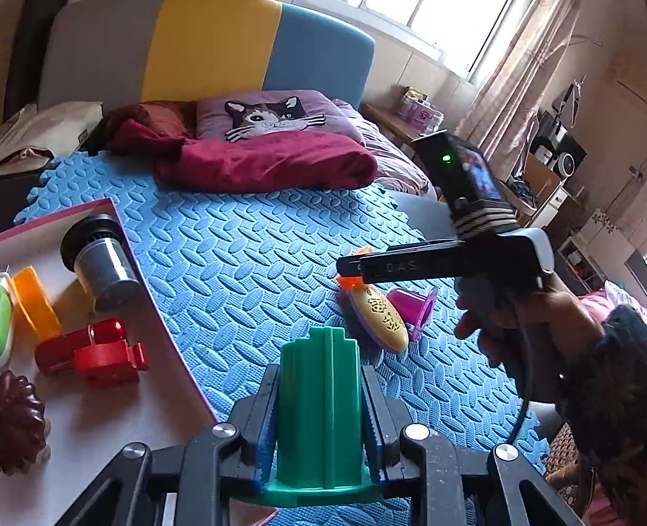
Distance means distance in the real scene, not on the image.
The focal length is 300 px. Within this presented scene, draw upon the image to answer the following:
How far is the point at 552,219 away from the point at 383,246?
2.595 m

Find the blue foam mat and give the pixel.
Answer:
[247, 264]

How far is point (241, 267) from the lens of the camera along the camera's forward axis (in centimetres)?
27.8

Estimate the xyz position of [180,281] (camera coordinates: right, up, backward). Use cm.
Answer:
(-12.3, -1.4, -24.0)

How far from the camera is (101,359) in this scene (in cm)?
13.4

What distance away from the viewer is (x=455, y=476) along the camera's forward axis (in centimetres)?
5.2

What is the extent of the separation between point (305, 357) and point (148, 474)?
0.061 meters

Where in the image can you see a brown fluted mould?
(6,422)

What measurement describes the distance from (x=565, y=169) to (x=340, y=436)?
8.869 ft

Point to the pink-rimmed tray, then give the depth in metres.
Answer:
[89, 442], 0.119 metres

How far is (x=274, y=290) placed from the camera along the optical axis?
0.890 feet

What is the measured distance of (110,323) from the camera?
6.29 inches

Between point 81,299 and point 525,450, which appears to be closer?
point 81,299

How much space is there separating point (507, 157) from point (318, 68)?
1.287m

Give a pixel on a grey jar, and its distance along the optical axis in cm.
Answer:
(100, 264), 17.0 cm

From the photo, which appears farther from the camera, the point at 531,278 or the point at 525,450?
the point at 525,450

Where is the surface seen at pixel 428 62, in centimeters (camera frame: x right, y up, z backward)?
(54.8, 107.0, -126.6)

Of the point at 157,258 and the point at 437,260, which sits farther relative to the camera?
the point at 157,258

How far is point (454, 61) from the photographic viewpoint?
1322mm

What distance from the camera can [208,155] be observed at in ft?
1.095

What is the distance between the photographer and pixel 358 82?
3.160 feet
